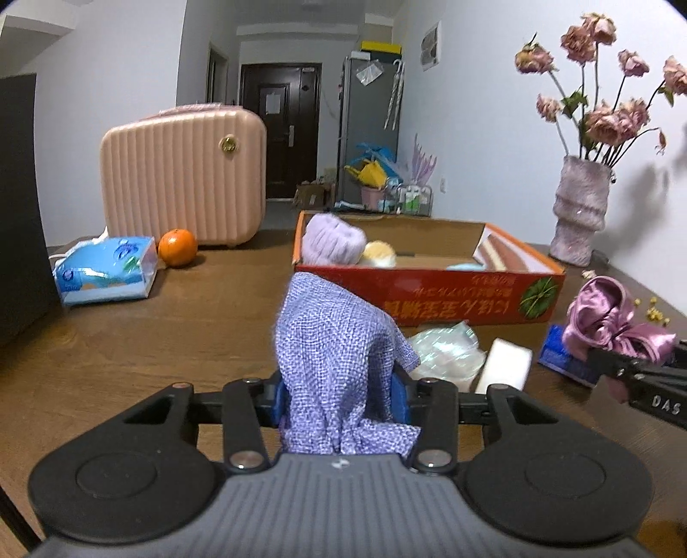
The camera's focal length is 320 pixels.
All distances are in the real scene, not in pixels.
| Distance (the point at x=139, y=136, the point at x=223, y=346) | 0.396 metres |
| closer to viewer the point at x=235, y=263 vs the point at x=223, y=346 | The point at x=223, y=346 |
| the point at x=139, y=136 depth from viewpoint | 0.411 metres |
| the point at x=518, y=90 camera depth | 1.003 metres |
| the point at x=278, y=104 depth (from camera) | 4.099 metres |
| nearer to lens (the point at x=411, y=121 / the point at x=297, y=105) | The point at x=411, y=121 |
